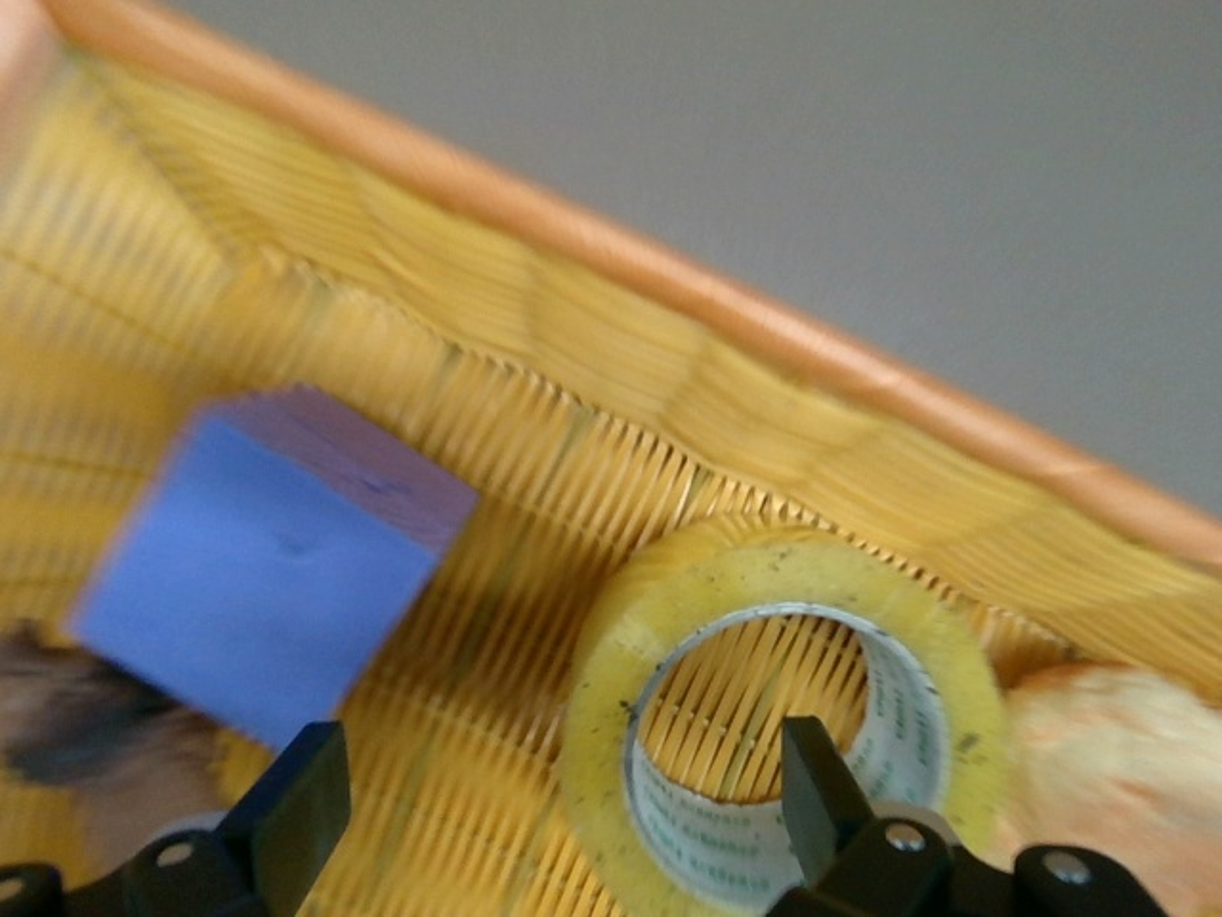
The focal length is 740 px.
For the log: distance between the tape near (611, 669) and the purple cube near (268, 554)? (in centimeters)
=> 8.3 cm
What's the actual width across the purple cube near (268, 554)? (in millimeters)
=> 61 mm
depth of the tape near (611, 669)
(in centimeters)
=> 17.7 cm
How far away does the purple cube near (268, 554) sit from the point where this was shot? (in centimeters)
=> 16.3 cm
